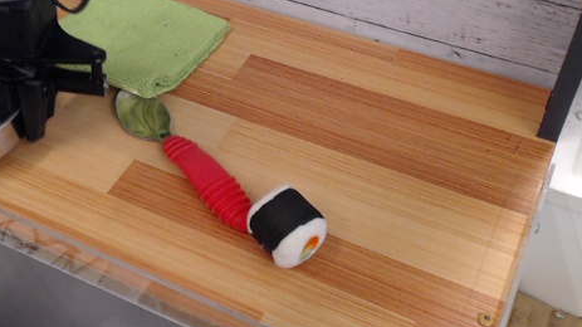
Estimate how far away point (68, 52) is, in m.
0.438
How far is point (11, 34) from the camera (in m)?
0.422
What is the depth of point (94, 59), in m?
0.435
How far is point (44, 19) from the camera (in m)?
0.443
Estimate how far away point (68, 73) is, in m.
0.452
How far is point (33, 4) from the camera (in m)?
0.419
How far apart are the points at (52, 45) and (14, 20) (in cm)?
3.2
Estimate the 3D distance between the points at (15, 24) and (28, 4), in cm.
1.4
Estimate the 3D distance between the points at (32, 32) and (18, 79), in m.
0.042
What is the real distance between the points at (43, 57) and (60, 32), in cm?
2.5
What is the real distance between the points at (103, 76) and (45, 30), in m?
0.043
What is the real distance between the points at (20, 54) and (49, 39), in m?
0.022
